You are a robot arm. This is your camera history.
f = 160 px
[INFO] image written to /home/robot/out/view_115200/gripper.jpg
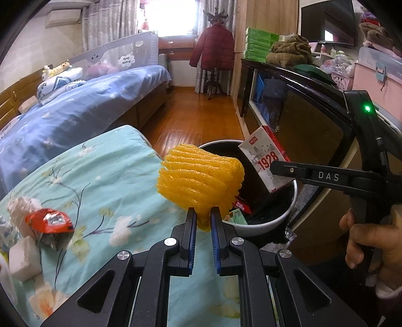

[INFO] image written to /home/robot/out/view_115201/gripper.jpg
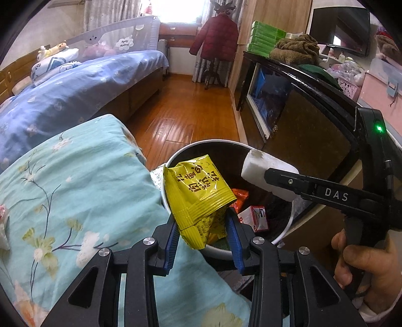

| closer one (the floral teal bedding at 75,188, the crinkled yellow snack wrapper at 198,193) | the crinkled yellow snack wrapper |
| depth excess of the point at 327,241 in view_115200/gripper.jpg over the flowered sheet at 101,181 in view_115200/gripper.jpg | 155 mm |
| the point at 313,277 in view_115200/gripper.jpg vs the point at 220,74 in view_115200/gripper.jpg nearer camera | the point at 313,277 in view_115200/gripper.jpg |
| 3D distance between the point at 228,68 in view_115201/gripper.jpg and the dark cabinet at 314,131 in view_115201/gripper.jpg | 2052 mm |
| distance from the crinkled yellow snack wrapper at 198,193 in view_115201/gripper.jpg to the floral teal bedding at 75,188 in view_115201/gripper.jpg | 165 mm |
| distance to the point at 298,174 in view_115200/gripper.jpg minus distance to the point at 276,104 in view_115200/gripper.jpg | -476 mm |
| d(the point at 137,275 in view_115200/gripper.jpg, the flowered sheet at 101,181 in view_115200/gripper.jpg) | 190 mm |
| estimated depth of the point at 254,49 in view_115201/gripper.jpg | 968 mm |
